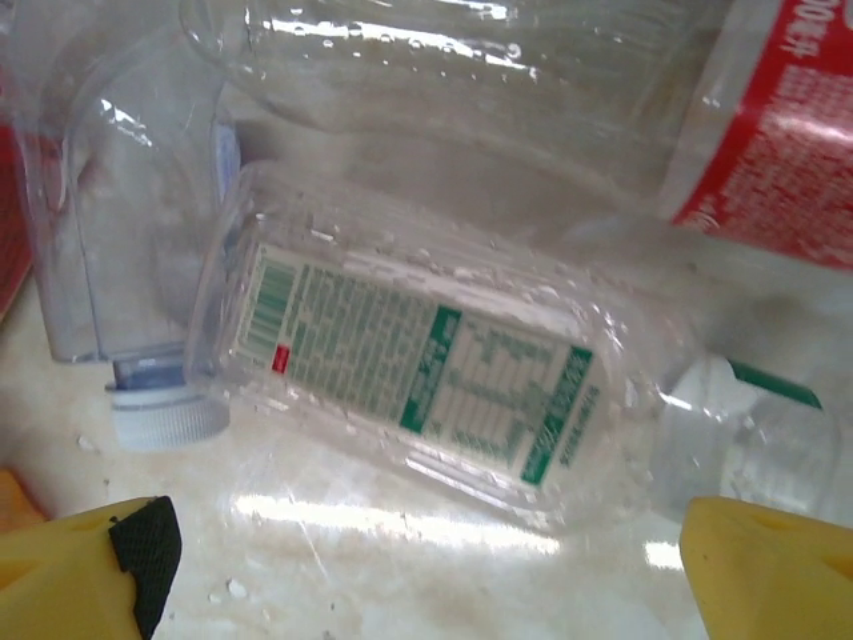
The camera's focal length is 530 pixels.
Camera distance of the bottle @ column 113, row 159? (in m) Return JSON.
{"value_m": 0.163}
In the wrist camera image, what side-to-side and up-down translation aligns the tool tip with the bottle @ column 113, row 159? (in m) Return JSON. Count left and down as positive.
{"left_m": 0.098, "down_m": -0.049}
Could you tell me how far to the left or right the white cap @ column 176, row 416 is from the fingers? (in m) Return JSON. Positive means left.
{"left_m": 0.069}
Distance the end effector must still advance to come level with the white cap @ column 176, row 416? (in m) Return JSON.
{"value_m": 0.050}
